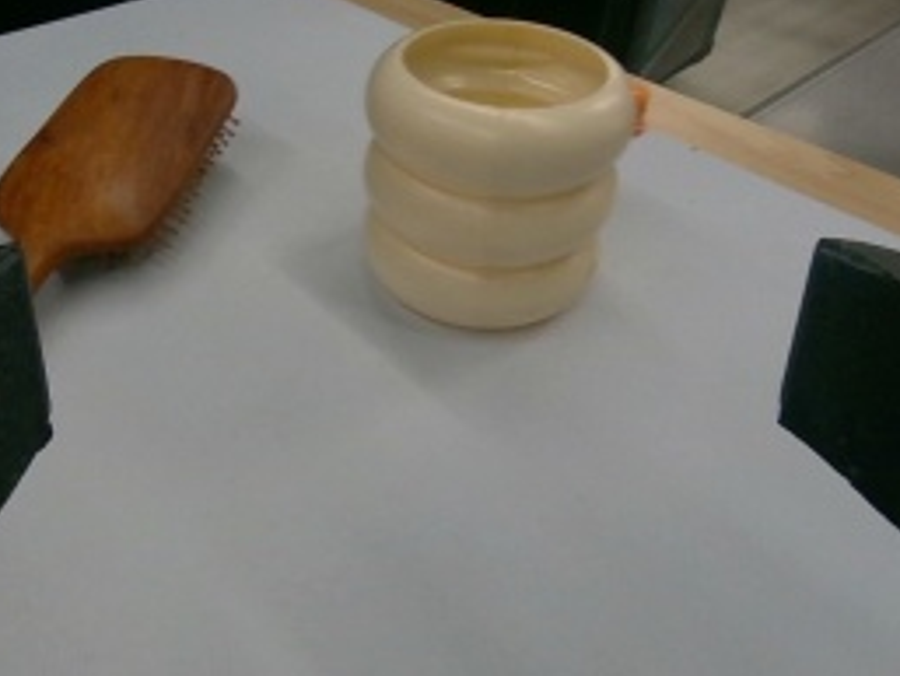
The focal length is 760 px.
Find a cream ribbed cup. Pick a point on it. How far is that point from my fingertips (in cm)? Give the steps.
Where the fingertips would meet: at (419, 327), depth ~ 11.2 cm
Cream ribbed cup: at (502, 176), depth ~ 26.7 cm
Forward = object depth - fingertip depth = 26.7 - 11.2 = 15.5 cm
Right of the fingertips ~ 4.1 cm
Down from the fingertips ~ -4.4 cm
Straight-line distance = sqrt(forward**2 + right**2 + down**2) = sqrt(15.5**2 + 4.1**2 + (-4.4)**2) = 16.6 cm
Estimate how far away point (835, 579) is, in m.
0.236
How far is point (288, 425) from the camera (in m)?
0.279
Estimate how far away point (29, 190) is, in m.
0.322
